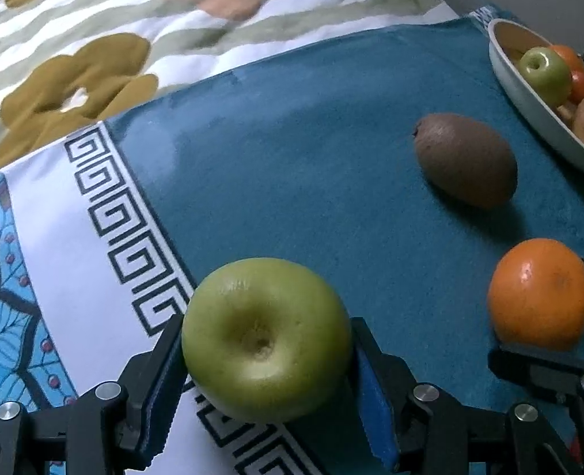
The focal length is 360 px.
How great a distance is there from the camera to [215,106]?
181mm

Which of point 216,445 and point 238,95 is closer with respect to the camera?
point 216,445

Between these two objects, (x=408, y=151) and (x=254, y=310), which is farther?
(x=408, y=151)

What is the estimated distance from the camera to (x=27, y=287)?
0.390ft

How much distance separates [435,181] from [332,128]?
6.3 cm

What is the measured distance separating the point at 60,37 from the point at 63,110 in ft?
0.622

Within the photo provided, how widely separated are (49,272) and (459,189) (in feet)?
0.643

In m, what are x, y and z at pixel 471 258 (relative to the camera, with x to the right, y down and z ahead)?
(0.093, 0.011, 0.167)

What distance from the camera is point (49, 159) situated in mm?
148

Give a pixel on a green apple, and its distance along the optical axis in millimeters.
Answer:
(266, 339), 89 millimeters

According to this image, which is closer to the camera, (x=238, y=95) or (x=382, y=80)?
(x=238, y=95)

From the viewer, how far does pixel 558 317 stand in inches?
4.51

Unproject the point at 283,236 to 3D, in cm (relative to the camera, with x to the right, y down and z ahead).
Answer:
(-0.4, 0.0, 15.3)

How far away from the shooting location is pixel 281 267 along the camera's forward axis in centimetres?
10.0

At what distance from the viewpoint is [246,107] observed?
18.4 cm

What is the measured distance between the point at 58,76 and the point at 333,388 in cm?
54.6

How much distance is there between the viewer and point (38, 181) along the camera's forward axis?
0.141 m

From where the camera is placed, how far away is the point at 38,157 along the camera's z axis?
0.147 metres
